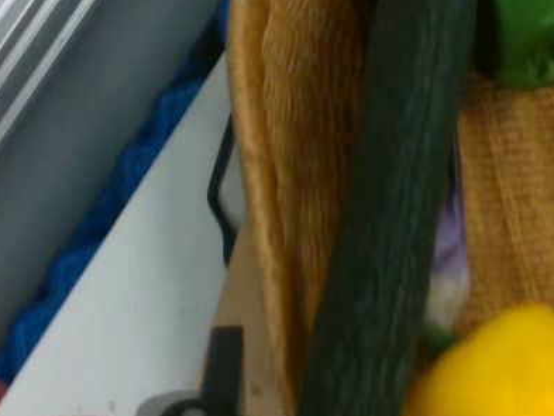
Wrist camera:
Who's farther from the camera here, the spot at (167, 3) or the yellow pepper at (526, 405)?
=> the spot at (167, 3)
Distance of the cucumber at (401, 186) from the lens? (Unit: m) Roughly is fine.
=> 0.28 m
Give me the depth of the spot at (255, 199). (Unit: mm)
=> 321 mm
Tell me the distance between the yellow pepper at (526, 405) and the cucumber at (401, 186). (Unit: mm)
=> 85 mm
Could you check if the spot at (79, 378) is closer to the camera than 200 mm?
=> no
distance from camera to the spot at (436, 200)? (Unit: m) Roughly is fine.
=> 0.29 m
